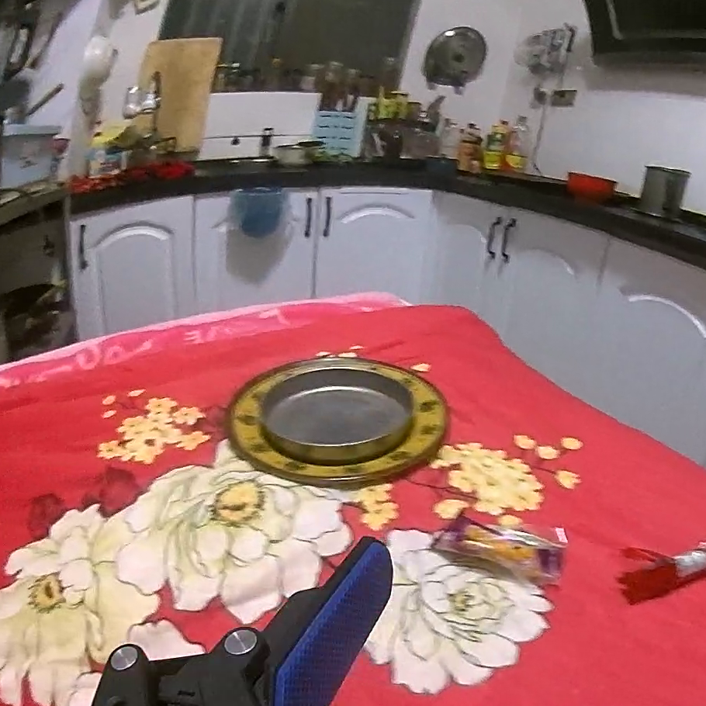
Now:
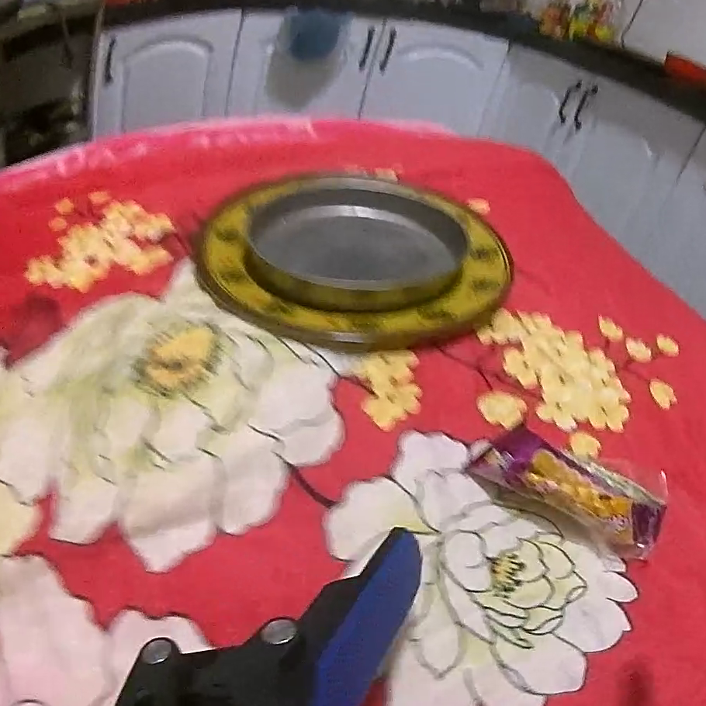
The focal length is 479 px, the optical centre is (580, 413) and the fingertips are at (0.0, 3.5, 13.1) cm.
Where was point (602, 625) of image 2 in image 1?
[527, 626]
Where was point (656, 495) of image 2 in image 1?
[554, 542]
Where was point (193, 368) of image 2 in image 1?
[248, 508]
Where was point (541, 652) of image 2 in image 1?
[487, 643]
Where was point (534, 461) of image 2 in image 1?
[467, 532]
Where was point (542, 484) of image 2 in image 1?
[475, 546]
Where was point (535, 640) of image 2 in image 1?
[483, 637]
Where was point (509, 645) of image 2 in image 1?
[466, 640]
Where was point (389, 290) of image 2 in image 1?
[365, 443]
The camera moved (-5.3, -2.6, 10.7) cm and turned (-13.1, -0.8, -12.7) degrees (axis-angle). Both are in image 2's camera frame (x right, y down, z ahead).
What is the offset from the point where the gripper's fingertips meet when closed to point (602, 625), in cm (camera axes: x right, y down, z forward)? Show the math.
In image 1: (527, 626)
Lens distortion: large, but it mostly cancels out here
With the camera's turn undone = (527, 626) rotated by (13.1, 0.8, 12.7) degrees = (506, 491)
Parallax in y = 491 - 625 = -134 px
Pixels from centre = 491 - 413 = 78 px
Depth = (focal length × move down - pixels from centre × move ahead) / parallax = (479 × (-2.6) - 78 × 10.7) / (-134) = (-1245.4 - 834.6) / (-134) = -2080 / (-134) = 15.5 cm
Right of the camera ≈ 0.8 cm
Down from the camera ≈ 7.4 cm
Offset = (right, down, depth) - fingertips = (0.8, 7.4, 15.5) - (0.0, 3.5, 13.1) = (0.8, 3.9, 2.4) cm
Between the fingers? no
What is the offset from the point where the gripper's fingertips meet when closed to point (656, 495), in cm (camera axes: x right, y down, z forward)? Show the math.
In image 1: (554, 542)
Lens distortion: small
With the camera's turn undone = (554, 542) rotated by (13.1, 0.8, 12.7) degrees = (546, 423)
Parallax in x = 546 - 656 = -110 px
Pixels from centre = 546 - 580 = -34 px
Depth = (focal length × move right - pixels from centre × move ahead) / parallax = (479 × (-5.3) - (-34) × 10.7) / (-110) = (-2538.7 - (-363.8)) / (-110) = -2174.9 / (-110) = 19.8 cm
Right of the camera = (x - centre x) × depth / focal length = (656 - 580) × 19.8 / 479 = 3.1 cm
Down from the camera = (y - centre y) × depth / focal length = (495 - 413) × 19.8 / 479 = 3.4 cm
Offset = (right, down, depth) - fingertips = (3.1, 3.4, 19.8) - (0.0, 3.5, 13.1) = (3.1, -0.1, 6.7) cm
Between the fingers? no
